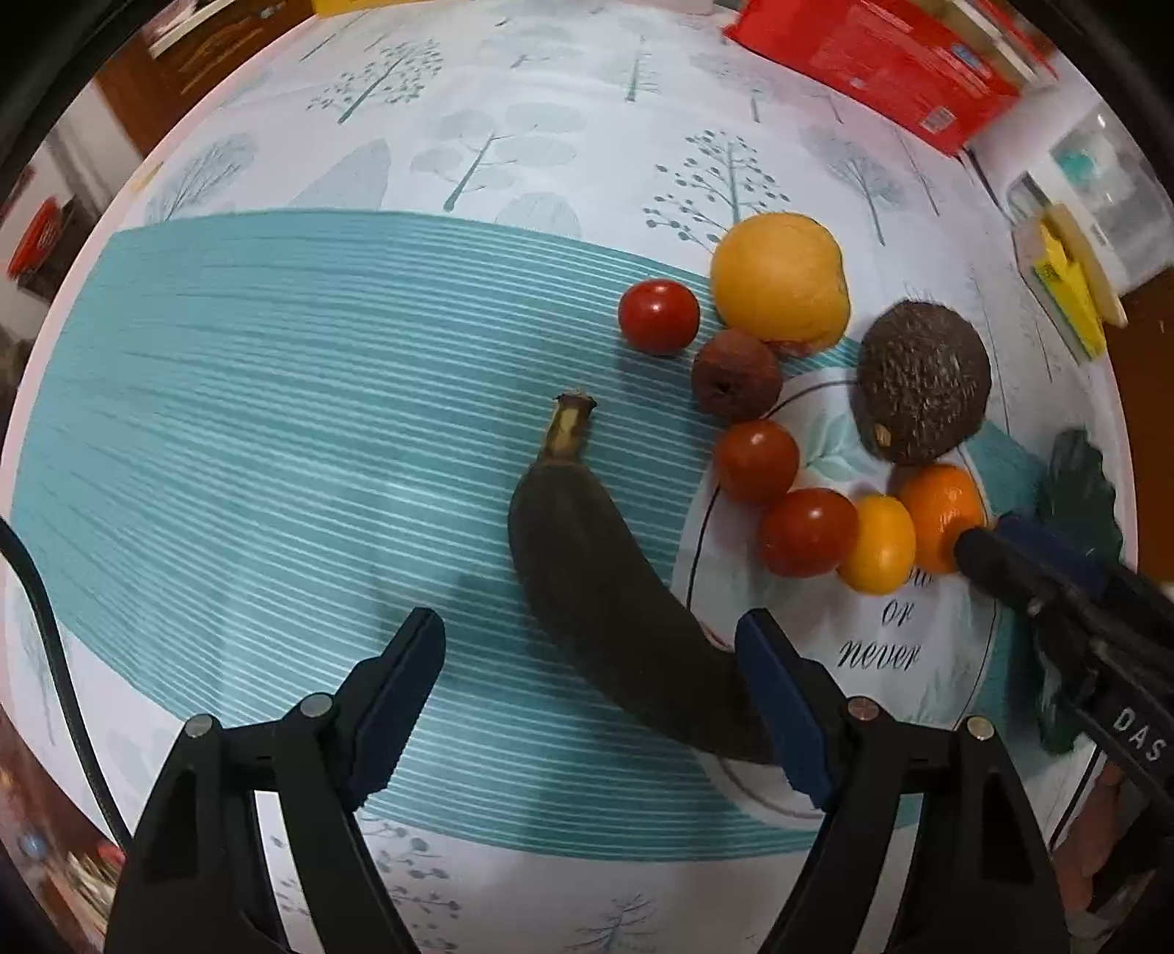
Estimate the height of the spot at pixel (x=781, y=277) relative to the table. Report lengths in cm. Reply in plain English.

Its height is 3.8 centimeters.

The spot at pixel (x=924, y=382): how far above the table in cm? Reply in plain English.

It's 3.9 centimeters up.

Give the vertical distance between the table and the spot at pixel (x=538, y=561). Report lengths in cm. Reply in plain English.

Its height is 1.8 centimeters.

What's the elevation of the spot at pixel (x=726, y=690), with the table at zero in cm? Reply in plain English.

Its height is 2.3 centimeters.

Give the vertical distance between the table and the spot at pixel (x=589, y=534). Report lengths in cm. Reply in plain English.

Its height is 2.1 centimeters.

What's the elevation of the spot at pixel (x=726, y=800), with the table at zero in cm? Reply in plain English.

It's 0.0 centimeters up.

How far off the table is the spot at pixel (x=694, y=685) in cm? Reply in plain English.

It's 2.3 centimeters up.

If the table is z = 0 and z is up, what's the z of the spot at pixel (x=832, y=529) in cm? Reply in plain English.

It's 2.5 centimeters up.

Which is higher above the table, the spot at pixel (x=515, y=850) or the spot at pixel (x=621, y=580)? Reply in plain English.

The spot at pixel (x=621, y=580) is higher.

